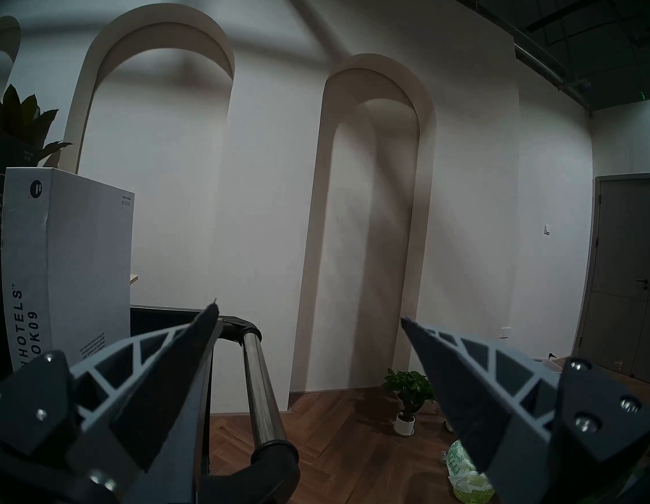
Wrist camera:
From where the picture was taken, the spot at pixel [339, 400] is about 1.775 m away.
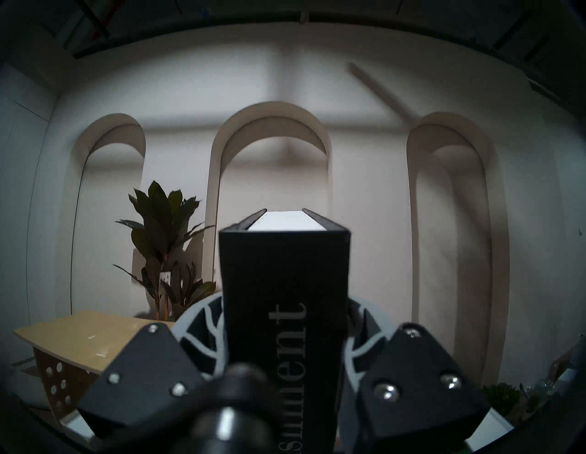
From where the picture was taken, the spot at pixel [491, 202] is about 1.538 m away.
